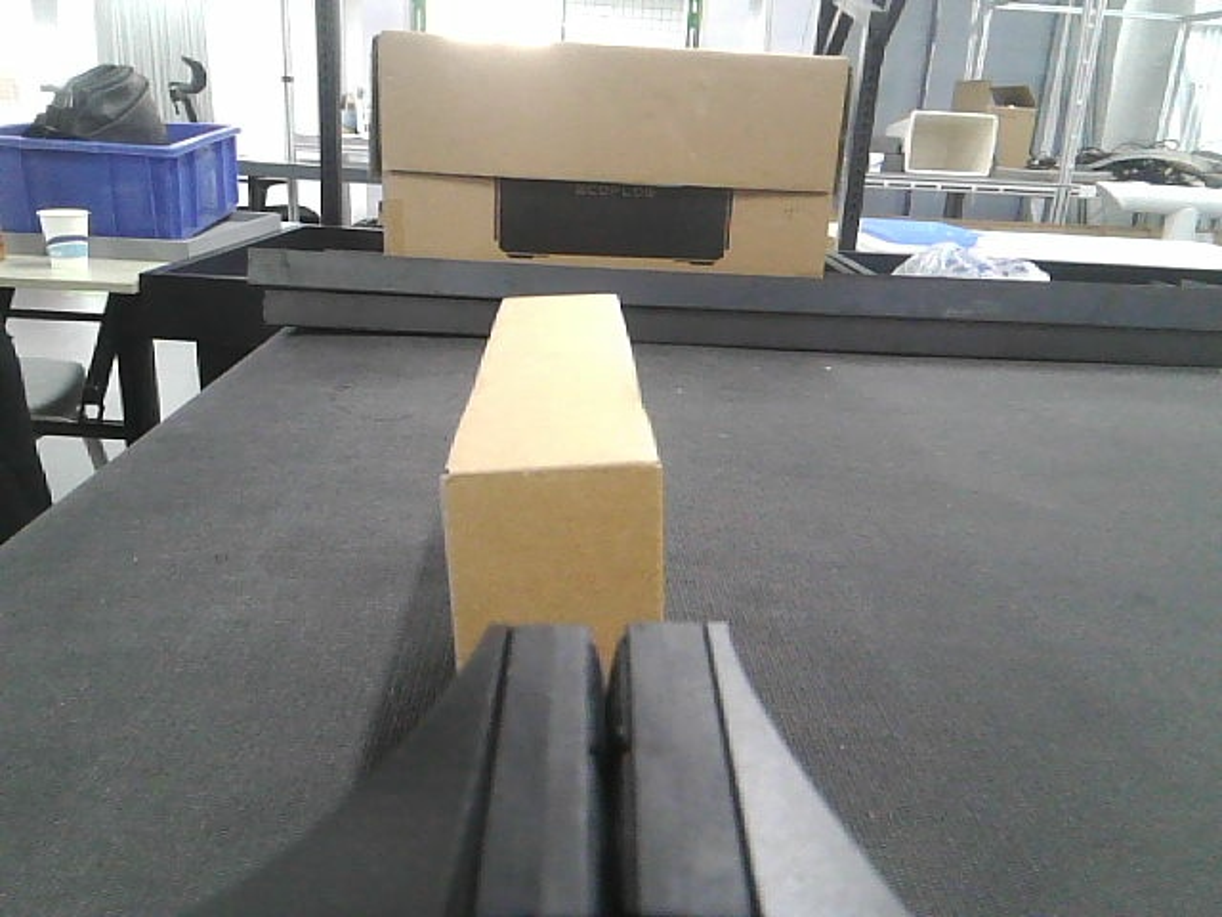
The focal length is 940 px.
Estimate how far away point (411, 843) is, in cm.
7.4
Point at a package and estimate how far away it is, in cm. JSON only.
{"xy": [554, 469], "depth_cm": 22.8}
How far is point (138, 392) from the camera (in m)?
1.45
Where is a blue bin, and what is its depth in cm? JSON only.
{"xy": [142, 191], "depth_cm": 153.2}
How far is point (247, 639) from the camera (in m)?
0.43
